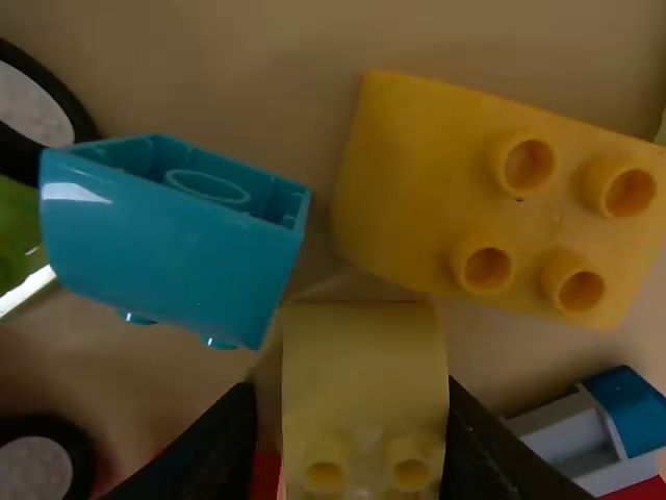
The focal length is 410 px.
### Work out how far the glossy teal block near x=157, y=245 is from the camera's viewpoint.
4.8 cm

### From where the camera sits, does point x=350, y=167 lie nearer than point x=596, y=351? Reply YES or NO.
YES

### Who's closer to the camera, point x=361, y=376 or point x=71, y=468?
point x=361, y=376

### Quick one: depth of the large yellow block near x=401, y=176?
6.5 cm

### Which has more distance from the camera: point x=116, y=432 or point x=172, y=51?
point x=116, y=432

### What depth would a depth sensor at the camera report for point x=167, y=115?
7.8 cm

